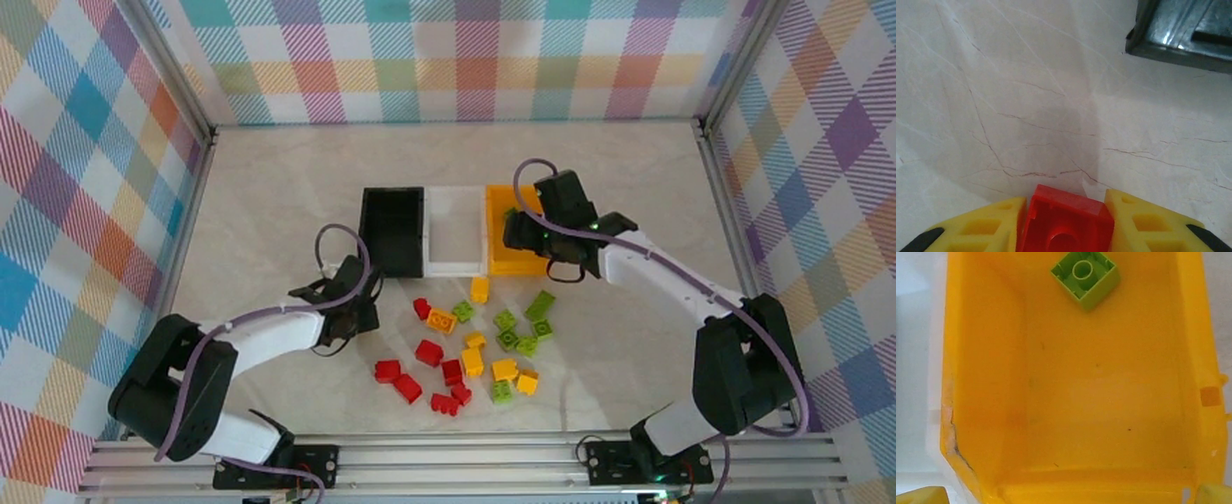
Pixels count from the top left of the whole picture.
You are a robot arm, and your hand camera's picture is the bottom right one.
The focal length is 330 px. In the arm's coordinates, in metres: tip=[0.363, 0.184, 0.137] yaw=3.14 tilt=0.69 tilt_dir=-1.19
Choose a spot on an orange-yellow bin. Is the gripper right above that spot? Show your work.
Orange-yellow bin: at (1204, 343)
Going straight down, the gripper lands at: (1116, 472)
Offset right in the picture ≈ 0.043 m
Offset up in the picture ≈ 0.053 m
Picture right, in the arm's axes = (cos(yaw), sin(yaw)) = (cos(3.14), sin(3.14)) = (-1.000, 0.002)
Picture up, in the arm's axes = (-sin(yaw), cos(yaw)) = (-0.002, -1.000)
Move = offset right * picture right + offset up * picture up = 0.043 * (-1.000, 0.002) + 0.053 * (-0.002, -1.000) = (-0.043, -0.053) m
New position = tip + move = (0.363, 0.184) + (-0.043, -0.053) = (0.320, 0.131) m
Length of the move = sqrt((-0.043)^2 + (-0.053)^2) = 0.068 m
Lined up (within 0.02 m)? 0.068 >= 0.02, so no
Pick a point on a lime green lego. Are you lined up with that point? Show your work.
Lime green lego: at (1086, 273)
Going straight down, the gripper lands at: (1116, 472)
Offset right in the picture ≈ -0.018 m
Offset up in the picture ≈ 0.122 m
Picture right, in the arm's axes = (cos(yaw), sin(yaw)) = (cos(3.14), sin(3.14)) = (-1.000, 0.002)
Picture up, in the arm's axes = (-sin(yaw), cos(yaw)) = (-0.002, -1.000)
Move = offset right * picture right + offset up * picture up = -0.018 * (-1.000, 0.002) + 0.122 * (-0.002, -1.000) = (0.018, -0.122) m
New position = tip + move = (0.363, 0.184) + (0.018, -0.122) = (0.381, 0.062) m
Length of the move = sqrt(0.018^2 + (-0.122)^2) = 0.123 m
Lined up (within 0.02 m)? 0.123 >= 0.02, so no
